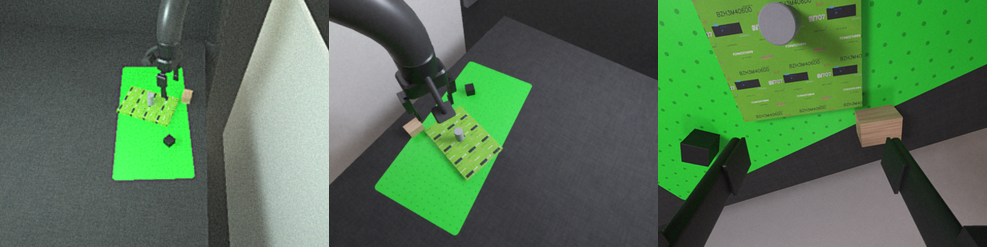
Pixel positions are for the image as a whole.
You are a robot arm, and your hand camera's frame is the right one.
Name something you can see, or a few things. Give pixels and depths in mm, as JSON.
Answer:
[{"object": "block", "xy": [878, 124], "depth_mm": 203}, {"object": "book", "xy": [792, 66], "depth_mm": 183}, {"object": "cylinder", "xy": [779, 22], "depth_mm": 116}]

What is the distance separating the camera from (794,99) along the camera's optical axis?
7.97 inches

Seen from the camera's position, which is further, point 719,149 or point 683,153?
point 719,149

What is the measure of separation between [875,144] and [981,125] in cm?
16.4

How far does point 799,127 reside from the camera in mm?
240

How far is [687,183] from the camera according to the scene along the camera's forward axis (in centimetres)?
28.9

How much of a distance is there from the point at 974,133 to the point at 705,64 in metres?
0.73

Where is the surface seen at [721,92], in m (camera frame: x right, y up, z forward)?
(-0.119, 0.037, 0.208)

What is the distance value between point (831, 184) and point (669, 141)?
1.618ft

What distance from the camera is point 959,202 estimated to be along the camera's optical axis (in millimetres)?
439

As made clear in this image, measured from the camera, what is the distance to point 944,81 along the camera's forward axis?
0.696 ft

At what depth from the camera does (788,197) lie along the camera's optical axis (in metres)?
0.65

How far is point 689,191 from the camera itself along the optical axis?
0.983 ft

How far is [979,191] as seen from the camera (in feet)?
1.45

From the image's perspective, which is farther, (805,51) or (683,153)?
(683,153)

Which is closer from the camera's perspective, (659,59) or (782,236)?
(659,59)

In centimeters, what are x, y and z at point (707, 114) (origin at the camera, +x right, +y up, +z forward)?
(-14.4, 1.1, 22.4)

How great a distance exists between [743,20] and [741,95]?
0.07 metres
